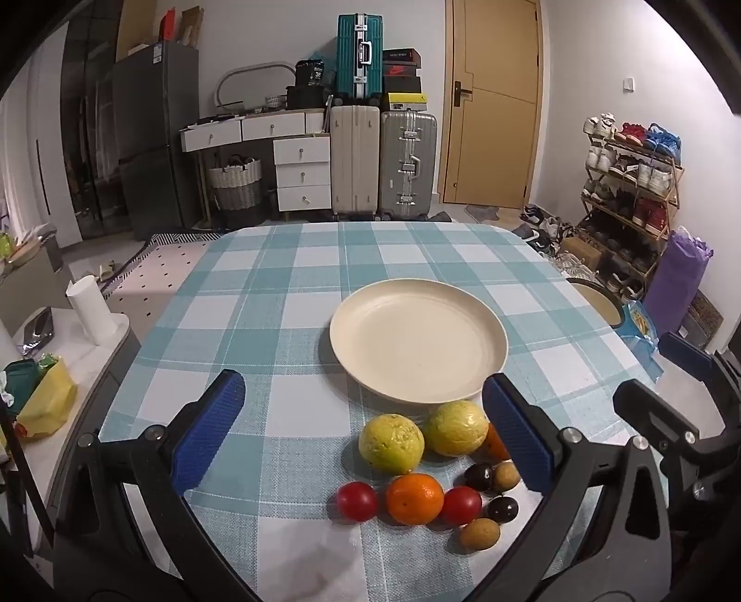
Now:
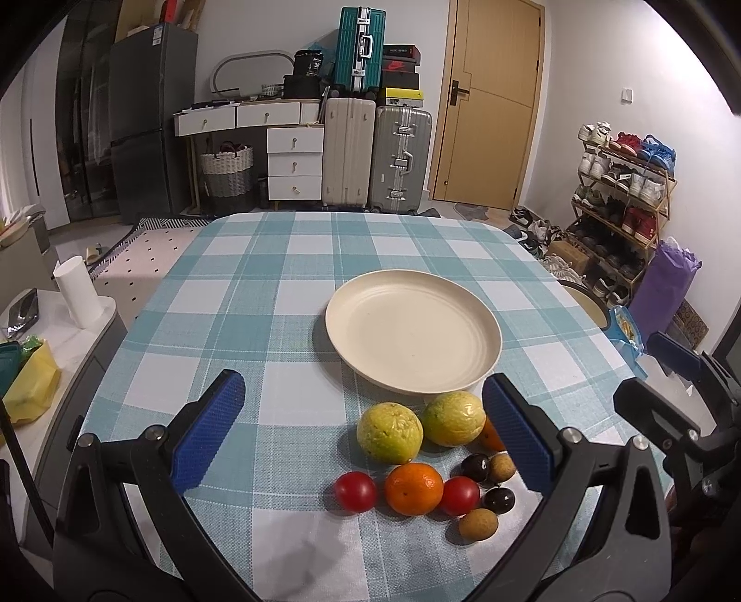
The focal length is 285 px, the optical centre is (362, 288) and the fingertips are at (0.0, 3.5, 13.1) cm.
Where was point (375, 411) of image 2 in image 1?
[375, 423]
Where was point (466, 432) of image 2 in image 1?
[467, 442]
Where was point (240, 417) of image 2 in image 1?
[247, 428]
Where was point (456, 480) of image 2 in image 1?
[458, 490]
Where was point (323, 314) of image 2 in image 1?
[328, 327]
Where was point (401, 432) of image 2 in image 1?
[400, 444]
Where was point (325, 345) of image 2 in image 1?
[330, 357]
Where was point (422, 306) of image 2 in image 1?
[427, 315]
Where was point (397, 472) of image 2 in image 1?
[397, 482]
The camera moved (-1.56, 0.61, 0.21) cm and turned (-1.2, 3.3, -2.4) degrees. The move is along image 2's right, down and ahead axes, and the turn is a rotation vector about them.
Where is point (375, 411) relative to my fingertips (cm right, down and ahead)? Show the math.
Match in image 1: (375, 423)
Lens distortion: small
Corrected for the turn = (375, 423) rotated by (1.2, -3.3, 2.4) degrees = (353, 416)
Disparity in x = 353 - 375 = -22 px
Pixels from centre = 353 - 362 = -9 px
Depth = (focal length * move right - pixels from centre * move ahead) / disparity = (285 * (-1.56) - (-9) * 0.21) / (-22) = (-444.6 - (-1.89)) / (-22) = -442.71 / (-22) = 20.1 cm
Right of the camera: about 1.0 cm
Down from the camera: about 9.3 cm
From the fingertips = (right, down, depth) - fingertips = (1.0, 9.3, 20.1) - (0.0, 3.5, 13.1) = (1.0, 5.8, 7.0) cm
Between the fingers? no
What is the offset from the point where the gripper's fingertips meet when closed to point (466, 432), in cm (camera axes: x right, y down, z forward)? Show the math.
Match in image 1: (467, 442)
Lens distortion: significant, but it mostly cancels in the depth
Corrected for the turn = (467, 442) rotated by (1.2, -3.3, 2.4) degrees = (442, 435)
Disparity in x = 442 - 466 = -24 px
Pixels from centre = 442 - 362 = 80 px
Depth = (focal length * move right - pixels from centre * move ahead) / disparity = (285 * (-1.56) - 80 * 0.21) / (-24) = (-444.6 - 16.8) / (-24) = -461.4 / (-24) = 19.2 cm
Right of the camera: about 8.1 cm
Down from the camera: about 11.3 cm
From the fingertips = (right, down, depth) - fingertips = (8.1, 11.3, 19.2) - (0.0, 3.5, 13.1) = (8.1, 7.8, 6.1) cm
Between the fingers? no
